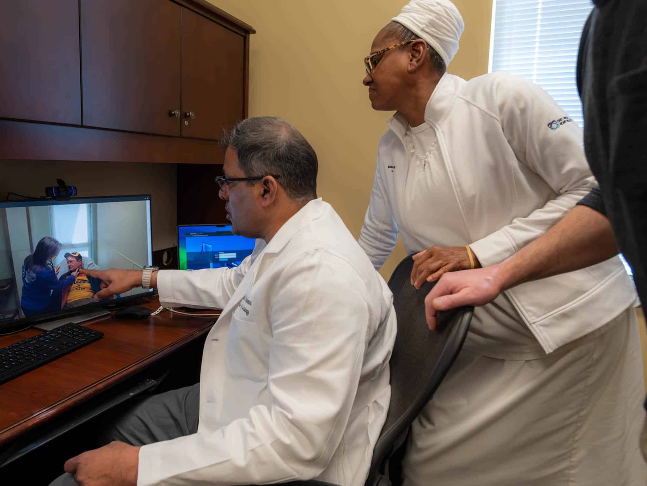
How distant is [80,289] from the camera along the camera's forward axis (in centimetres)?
169

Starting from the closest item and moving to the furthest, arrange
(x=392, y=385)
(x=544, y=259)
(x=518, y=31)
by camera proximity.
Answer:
(x=544, y=259) < (x=392, y=385) < (x=518, y=31)

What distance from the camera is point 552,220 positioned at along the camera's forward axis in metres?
1.23

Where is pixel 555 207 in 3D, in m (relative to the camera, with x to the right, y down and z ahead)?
(0.58, -0.09, 1.23)

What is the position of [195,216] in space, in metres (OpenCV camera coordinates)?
(-0.66, -0.14, 2.52)

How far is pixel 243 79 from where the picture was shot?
2273 millimetres

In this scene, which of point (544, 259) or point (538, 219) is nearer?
point (544, 259)

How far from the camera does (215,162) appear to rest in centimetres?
215

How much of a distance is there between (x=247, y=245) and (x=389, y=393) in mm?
1209

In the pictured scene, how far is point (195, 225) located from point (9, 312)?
79 cm

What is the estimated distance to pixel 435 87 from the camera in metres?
1.47

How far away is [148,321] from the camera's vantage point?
170 centimetres

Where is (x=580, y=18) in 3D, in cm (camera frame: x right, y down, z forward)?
(103, -90, 197)

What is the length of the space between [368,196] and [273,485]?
1574mm

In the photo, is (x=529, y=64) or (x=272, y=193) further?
(x=529, y=64)

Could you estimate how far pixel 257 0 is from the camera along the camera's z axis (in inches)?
96.1

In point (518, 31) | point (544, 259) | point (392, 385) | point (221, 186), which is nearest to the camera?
point (544, 259)

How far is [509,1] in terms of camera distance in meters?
2.06

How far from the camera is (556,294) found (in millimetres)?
1219

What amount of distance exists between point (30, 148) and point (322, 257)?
0.91m

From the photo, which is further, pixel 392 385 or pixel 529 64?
pixel 529 64

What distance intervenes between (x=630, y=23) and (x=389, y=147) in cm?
125

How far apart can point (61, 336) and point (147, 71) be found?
36.9 inches
